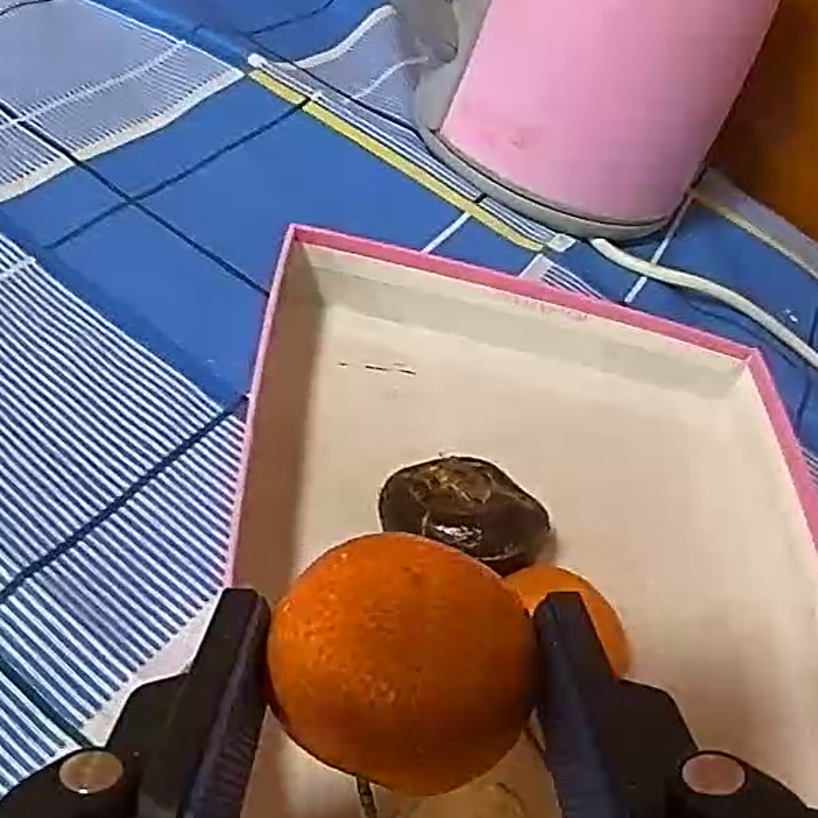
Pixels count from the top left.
[request] A puck slides from the pink kettle horizontally toward the left border of the image. Will it go over the image's central vertical line?
[reply] yes
[request] To stretch a string straight from the camera to one object, which needs the shorter string, the tan round fruit located at (400,649) or the pink kettle?
[reply] the tan round fruit
[request] After turning this image a quarter turn clockwise, is the tan round fruit located at (400,649) above or below the pink kettle?
[reply] above
[request] If the camera were focused on the pink kettle, would switching to the tan round fruit located at (400,649) mean focusing farther away?
[reply] no
